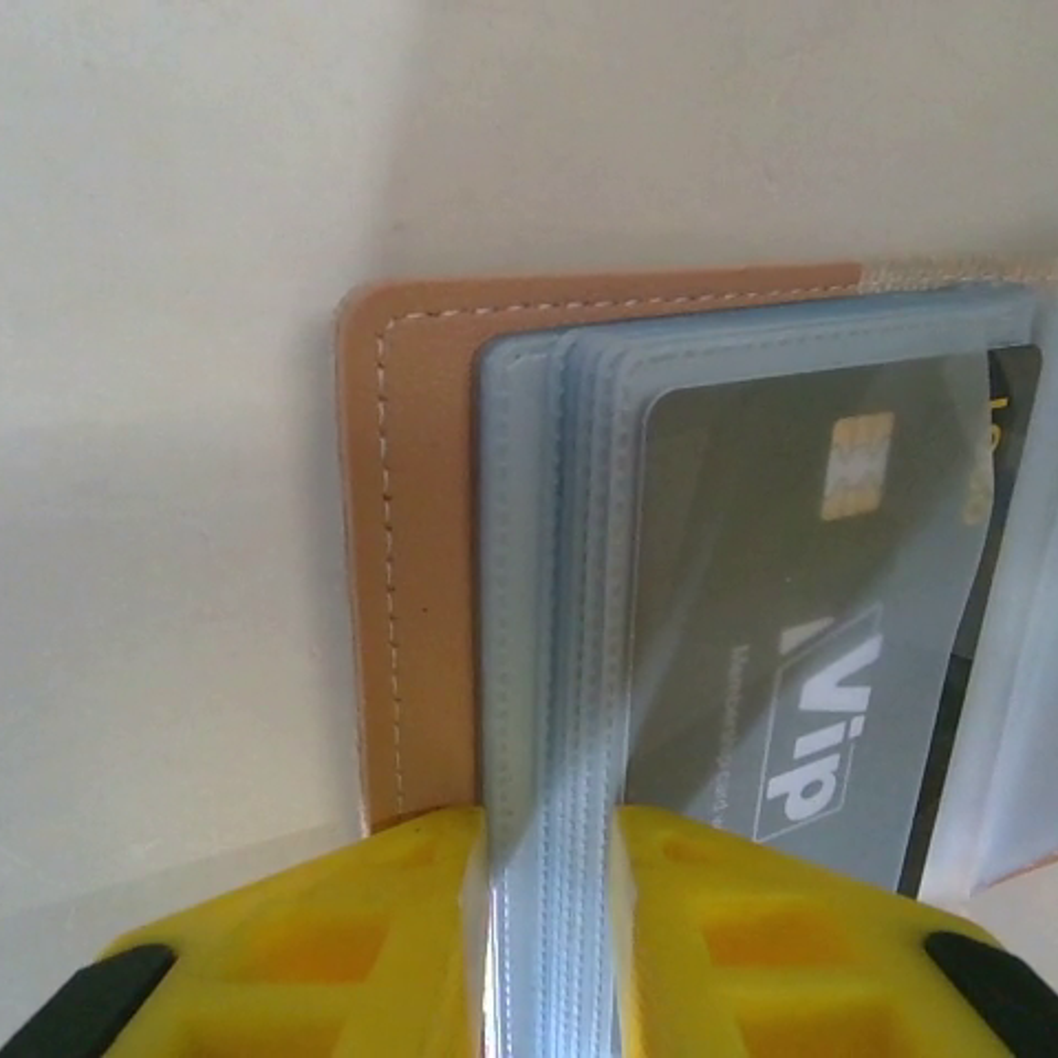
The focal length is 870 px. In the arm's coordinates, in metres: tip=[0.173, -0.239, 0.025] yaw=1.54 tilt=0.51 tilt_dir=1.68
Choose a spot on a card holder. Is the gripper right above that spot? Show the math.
Card holder: at (411, 552)
Going straight down, the gripper lands at: (547, 848)
Error right in the image ~ -0.012 m
Error up in the image ~ 0.037 m
Image right, in the arm's axes = (cos(yaw), sin(yaw)) = (cos(1.54), sin(1.54)) = (0.031, 1.000)
Image up, in the arm's axes = (-sin(yaw), cos(yaw)) = (-1.000, 0.031)
Move = error right * image right + error up * image up = -0.012 * (0.031, 1.000) + 0.037 * (-1.000, 0.031) = (-0.037, -0.011) m
New position = tip + move = (0.173, -0.239) + (-0.037, -0.011) = (0.136, -0.250) m
Distance to move = sqrt((-0.037)**2 + (-0.011)**2) = 0.039 m
Lined up (within 0.02 m)? 0.039 >= 0.02, so no
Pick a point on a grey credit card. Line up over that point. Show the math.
Grey credit card: at (796, 638)
Going straight down, the gripper lands at: (547, 848)
Error right in the image ~ 0.030 m
Error up in the image ~ 0.019 m
Image right, in the arm's axes = (cos(yaw), sin(yaw)) = (cos(1.54), sin(1.54)) = (0.031, 1.000)
Image up, in the arm's axes = (-sin(yaw), cos(yaw)) = (-1.000, 0.031)
Move = error right * image right + error up * image up = 0.030 * (0.031, 1.000) + 0.019 * (-1.000, 0.031) = (-0.018, 0.031) m
New position = tip + move = (0.173, -0.239) + (-0.018, 0.031) = (0.155, -0.208) m
Distance to move = sqrt((-0.018)**2 + 0.031**2) = 0.036 m
Already lined up (within 0.02 m)? 0.036 >= 0.02, so no
